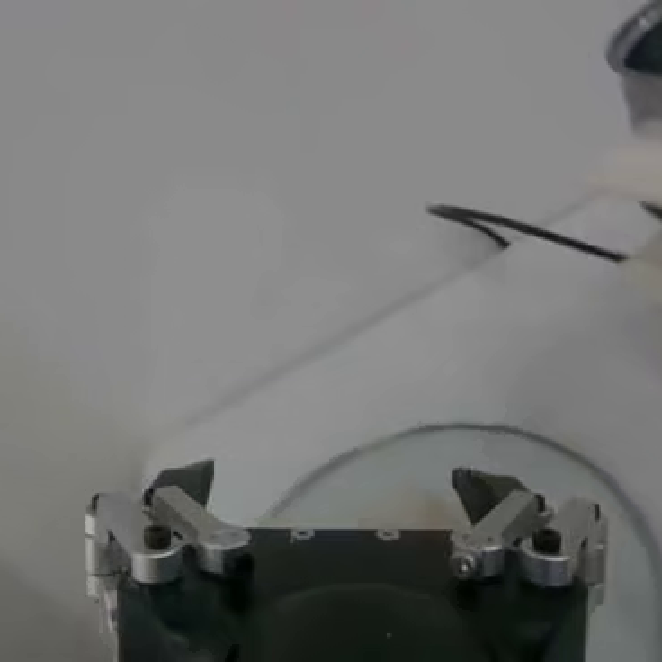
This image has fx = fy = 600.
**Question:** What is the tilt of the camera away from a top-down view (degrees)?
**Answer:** 65

